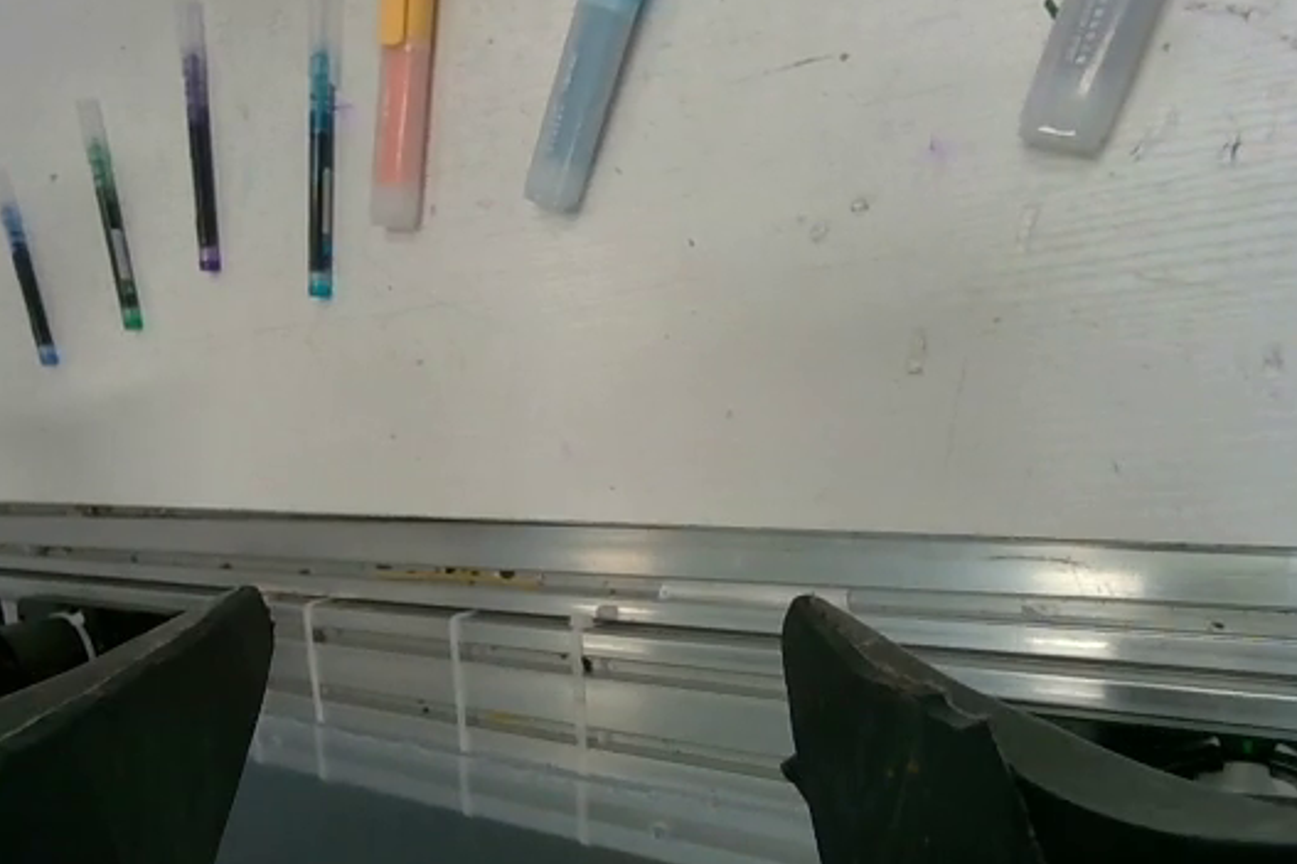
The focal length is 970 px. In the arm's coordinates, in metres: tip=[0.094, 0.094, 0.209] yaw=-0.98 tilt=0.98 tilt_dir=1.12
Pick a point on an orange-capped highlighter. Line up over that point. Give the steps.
Orange-capped highlighter: at (407, 16)
Spot straight below the gripper: (920, 524)
Gap right in the image ≈ -0.211 m
Gap up in the image ≈ 0.201 m
Image right, in the arm's axes = (cos(yaw), sin(yaw)) = (cos(-0.98), sin(-0.98)) = (0.557, -0.830)
Image up, in the arm's axes = (-sin(yaw), cos(yaw)) = (0.830, 0.557)
Move = gap right × image right + gap up × image up = -0.211 × (0.557, -0.830) + 0.201 × (0.830, 0.557) = (0.049, 0.287) m
Goal = tip + move = (0.094, 0.094) + (0.049, 0.287) = (0.143, 0.381) m
Length of the move = √(0.049² + 0.287²) = 0.291 m
Lined up before moving (within 0.02 m)? 0.291 ≥ 0.02, so no
